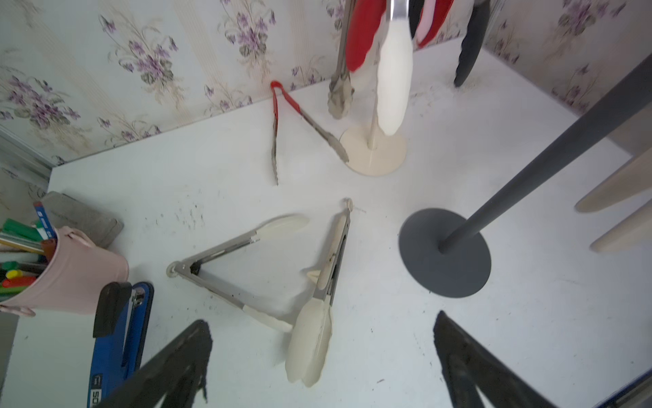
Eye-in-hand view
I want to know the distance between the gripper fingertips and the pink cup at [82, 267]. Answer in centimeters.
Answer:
39.0cm.
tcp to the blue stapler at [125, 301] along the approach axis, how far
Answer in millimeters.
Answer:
Roughly 163mm.
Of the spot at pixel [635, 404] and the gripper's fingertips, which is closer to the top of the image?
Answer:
The gripper's fingertips are closer to the top edge than the spot at pixel [635, 404].
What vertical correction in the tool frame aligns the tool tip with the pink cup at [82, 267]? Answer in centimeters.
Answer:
In the gripper frame, the vertical correction needed to align with the pink cup at [82, 267] is 12.6cm down.
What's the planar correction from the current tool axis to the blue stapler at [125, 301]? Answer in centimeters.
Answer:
The alignment correction needed for the blue stapler at [125, 301] in the gripper frame is 27.4cm to the left and 17.2cm down.
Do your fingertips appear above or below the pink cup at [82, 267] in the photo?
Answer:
The fingertips appear below the pink cup at [82, 267] in the photo.
